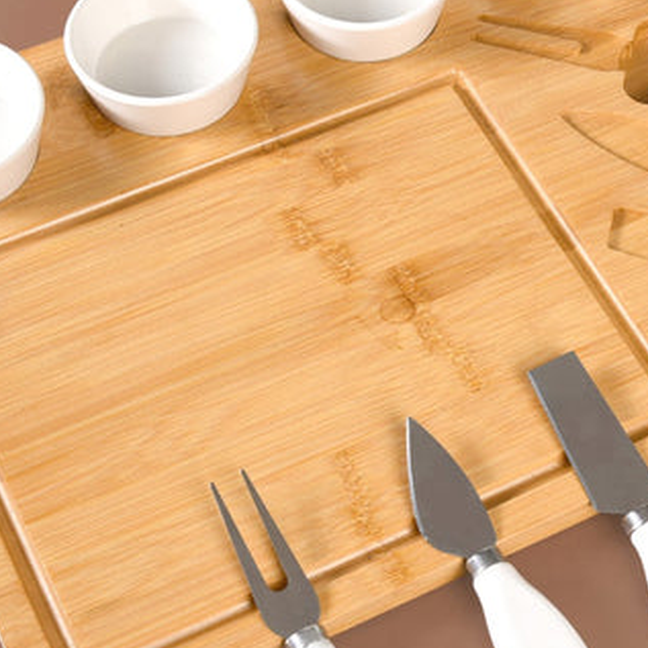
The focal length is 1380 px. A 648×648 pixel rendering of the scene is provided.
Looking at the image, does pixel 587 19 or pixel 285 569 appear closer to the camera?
pixel 285 569

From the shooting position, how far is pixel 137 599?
0.65 metres

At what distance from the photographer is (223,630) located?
2.11 feet

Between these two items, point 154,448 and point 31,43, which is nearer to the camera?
point 154,448

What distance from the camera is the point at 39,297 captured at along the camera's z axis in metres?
0.74

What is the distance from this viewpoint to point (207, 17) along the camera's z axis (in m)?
0.80

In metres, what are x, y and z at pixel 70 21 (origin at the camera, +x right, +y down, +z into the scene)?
(-0.14, -0.17, 0.77)

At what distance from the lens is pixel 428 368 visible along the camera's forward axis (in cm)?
71

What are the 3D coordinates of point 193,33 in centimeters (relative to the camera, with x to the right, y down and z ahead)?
(-7, -17, 80)

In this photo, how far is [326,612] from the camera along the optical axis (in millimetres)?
644

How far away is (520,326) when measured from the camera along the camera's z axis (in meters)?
0.72

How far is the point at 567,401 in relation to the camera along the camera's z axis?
2.25 feet

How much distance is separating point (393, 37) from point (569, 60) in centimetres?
11

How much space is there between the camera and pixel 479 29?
0.81m

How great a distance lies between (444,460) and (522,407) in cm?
5

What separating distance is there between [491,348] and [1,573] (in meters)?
0.26

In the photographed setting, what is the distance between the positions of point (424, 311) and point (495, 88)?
0.15m

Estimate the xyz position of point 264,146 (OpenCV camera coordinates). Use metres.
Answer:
(-0.03, -0.10, 0.78)

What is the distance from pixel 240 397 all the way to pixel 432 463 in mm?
104

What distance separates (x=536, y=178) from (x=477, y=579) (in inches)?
9.4
